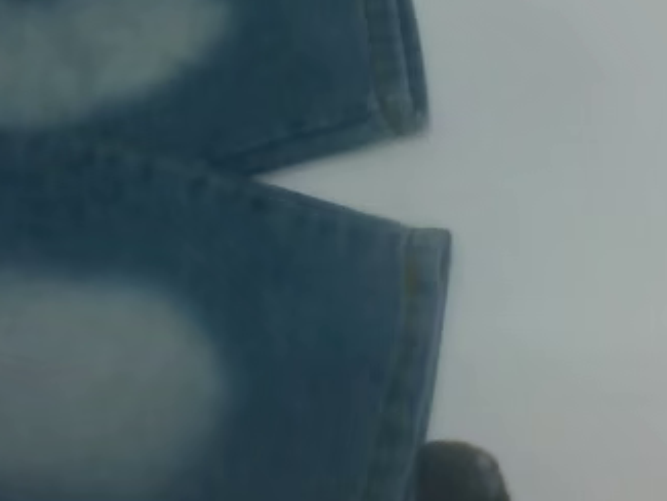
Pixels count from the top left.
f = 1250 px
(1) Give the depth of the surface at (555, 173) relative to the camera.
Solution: It's roughly 54.5 cm from the lens.
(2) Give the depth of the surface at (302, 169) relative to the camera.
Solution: It's roughly 56.6 cm from the lens.
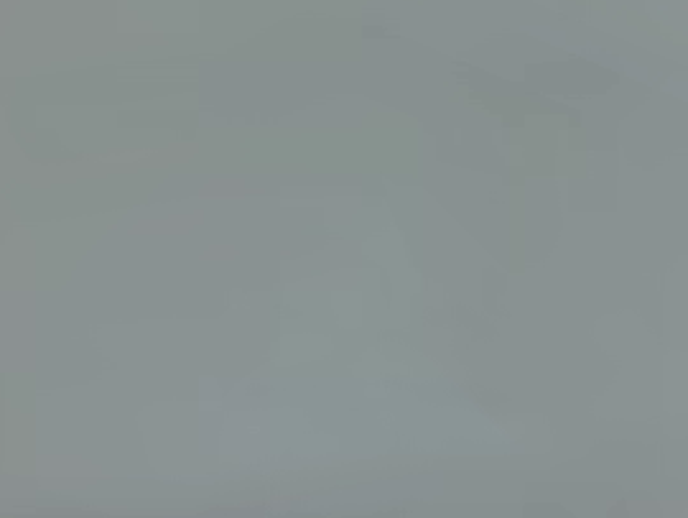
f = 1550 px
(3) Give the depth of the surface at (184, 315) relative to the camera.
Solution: It's roughly 53.3 cm from the lens.
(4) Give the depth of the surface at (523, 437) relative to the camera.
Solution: It's roughly 49.1 cm from the lens.
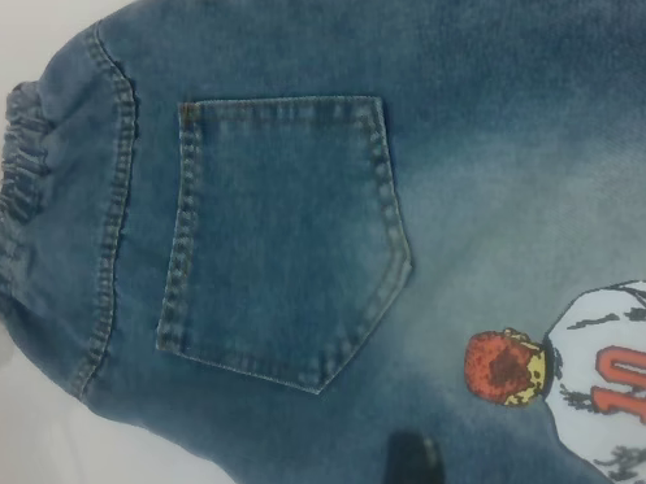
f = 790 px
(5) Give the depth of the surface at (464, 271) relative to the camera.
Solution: It's roughly 28.9 cm from the lens.
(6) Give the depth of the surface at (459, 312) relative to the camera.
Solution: It's roughly 28.8 cm from the lens.
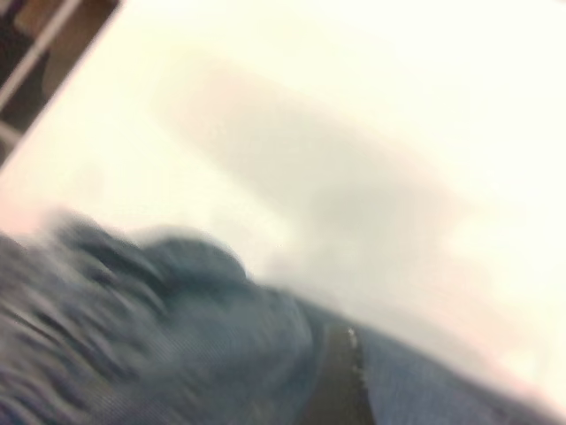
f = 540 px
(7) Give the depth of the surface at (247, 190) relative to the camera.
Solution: It's roughly 45.1 cm from the lens.
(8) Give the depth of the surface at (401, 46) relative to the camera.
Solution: It's roughly 42.3 cm from the lens.
